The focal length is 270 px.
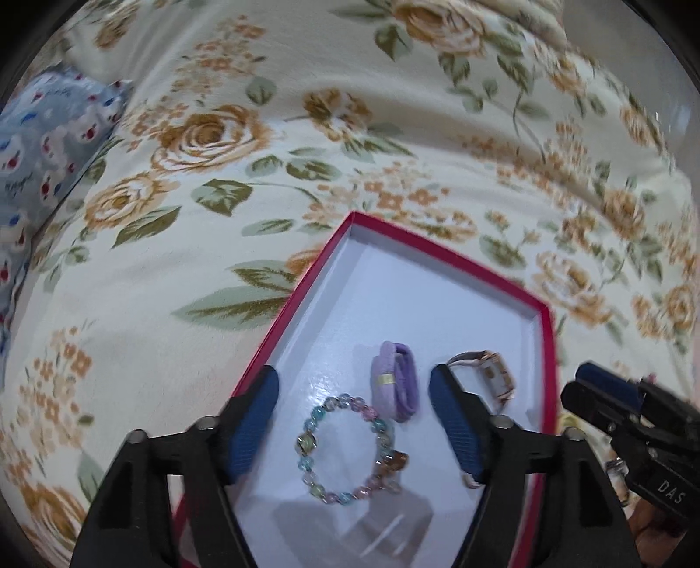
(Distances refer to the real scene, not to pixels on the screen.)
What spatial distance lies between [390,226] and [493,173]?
30.2 cm

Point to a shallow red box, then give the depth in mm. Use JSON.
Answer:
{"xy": [306, 279], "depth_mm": 193}

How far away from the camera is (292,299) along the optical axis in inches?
7.04

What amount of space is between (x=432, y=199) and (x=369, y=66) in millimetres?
241

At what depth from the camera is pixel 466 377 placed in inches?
7.91

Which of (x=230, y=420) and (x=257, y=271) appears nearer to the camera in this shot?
(x=230, y=420)

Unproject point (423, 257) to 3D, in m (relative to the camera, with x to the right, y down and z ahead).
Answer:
(0.066, -0.038, 0.250)

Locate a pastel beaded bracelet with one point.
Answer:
(306, 450)

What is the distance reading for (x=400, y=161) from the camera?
37.1 cm

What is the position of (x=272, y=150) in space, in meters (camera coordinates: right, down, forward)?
(-0.118, -0.213, 0.338)

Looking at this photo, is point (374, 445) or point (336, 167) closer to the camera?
point (374, 445)

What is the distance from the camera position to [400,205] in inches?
12.60

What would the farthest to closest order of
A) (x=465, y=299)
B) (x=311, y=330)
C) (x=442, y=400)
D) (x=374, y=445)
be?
(x=465, y=299)
(x=311, y=330)
(x=374, y=445)
(x=442, y=400)

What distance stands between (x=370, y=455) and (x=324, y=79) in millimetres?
464

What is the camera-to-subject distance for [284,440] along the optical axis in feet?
0.498

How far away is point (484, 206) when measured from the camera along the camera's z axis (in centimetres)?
34.4

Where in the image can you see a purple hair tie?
(396, 379)

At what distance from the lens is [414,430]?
171 mm

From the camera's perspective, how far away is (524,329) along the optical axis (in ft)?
0.789

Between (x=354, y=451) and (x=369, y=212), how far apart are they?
0.250 meters
